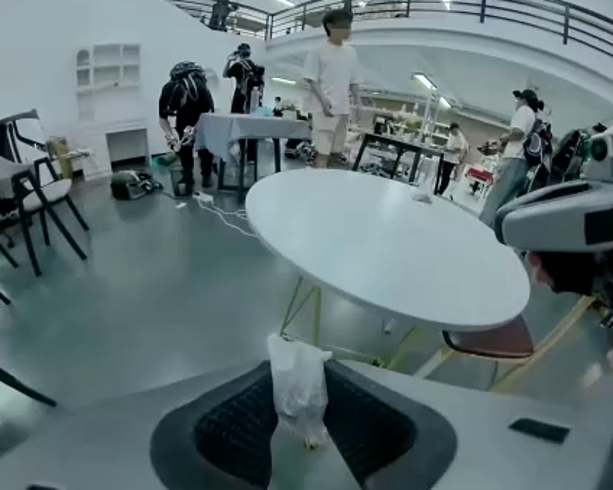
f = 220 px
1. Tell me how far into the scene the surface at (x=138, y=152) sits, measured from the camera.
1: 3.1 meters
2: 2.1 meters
1
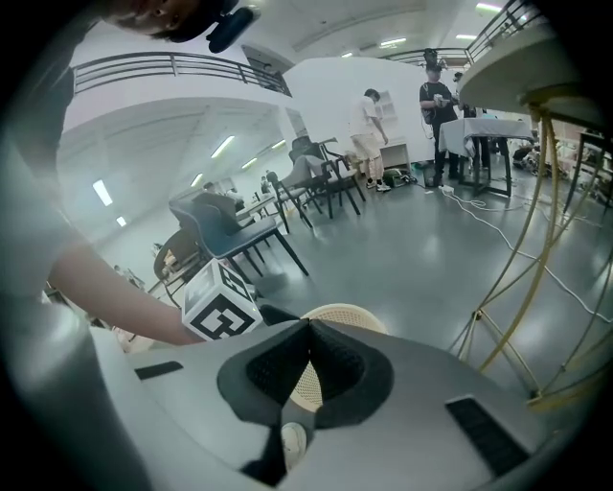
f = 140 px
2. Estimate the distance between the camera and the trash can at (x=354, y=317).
0.4 meters
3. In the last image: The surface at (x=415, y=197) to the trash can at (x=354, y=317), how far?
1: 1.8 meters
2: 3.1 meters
1
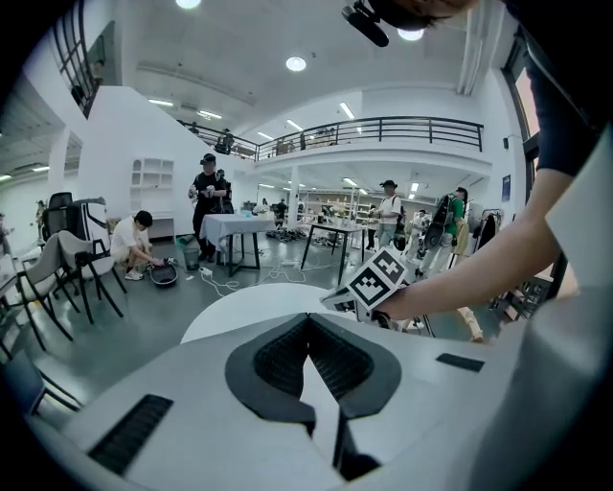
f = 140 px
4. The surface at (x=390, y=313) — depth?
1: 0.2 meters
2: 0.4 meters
1
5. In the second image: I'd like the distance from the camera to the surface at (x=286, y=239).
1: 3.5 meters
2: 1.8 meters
2
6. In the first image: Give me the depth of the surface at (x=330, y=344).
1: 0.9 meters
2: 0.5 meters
1
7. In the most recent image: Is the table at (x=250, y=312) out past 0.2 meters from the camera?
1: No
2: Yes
2
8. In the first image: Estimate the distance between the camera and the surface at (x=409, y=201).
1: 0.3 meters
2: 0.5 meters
2
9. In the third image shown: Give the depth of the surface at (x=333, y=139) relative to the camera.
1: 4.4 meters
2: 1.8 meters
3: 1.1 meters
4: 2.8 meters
1
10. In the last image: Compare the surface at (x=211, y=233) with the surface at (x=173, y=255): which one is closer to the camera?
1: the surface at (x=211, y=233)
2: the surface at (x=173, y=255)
1
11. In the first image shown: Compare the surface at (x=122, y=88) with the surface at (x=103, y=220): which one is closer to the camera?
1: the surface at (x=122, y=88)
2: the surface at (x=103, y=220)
2
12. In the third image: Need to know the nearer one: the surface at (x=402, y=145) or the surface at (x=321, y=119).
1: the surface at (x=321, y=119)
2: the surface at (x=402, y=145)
2
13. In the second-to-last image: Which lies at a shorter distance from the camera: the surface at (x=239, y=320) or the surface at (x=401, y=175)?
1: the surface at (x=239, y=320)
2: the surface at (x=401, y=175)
1
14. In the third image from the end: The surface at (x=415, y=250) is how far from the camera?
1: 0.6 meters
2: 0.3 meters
2
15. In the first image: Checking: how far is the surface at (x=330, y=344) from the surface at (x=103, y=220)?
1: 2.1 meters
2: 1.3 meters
1
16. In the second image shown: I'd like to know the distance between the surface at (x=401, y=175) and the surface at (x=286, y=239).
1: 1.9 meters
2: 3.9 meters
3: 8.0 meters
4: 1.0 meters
1
